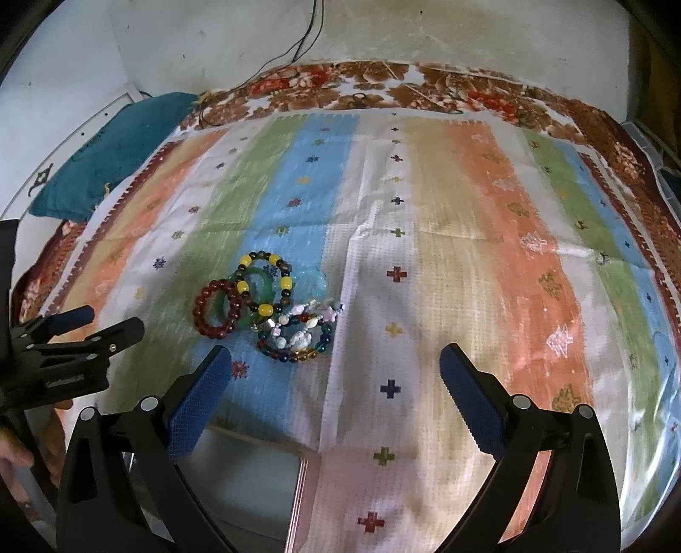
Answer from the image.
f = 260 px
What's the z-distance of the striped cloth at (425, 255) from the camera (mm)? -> 271 millimetres
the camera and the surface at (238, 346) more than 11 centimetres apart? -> Yes
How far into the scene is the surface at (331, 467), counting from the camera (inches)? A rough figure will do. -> 7 inches
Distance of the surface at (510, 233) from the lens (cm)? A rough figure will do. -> 28 centimetres
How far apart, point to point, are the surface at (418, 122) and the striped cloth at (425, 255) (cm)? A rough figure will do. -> 38 centimetres
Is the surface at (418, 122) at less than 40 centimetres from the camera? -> No
